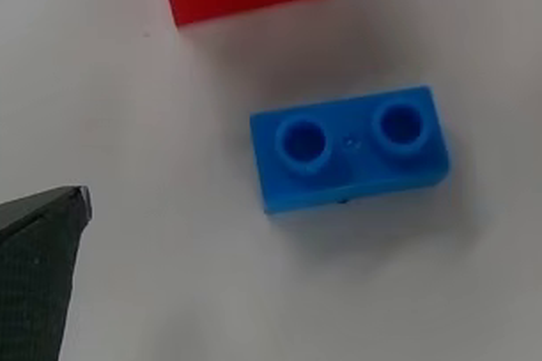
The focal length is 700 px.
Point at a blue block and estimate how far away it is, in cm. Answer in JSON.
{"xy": [335, 151], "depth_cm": 12.8}
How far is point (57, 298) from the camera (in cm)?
9.2
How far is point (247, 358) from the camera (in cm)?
12.5
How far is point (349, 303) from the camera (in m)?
0.13
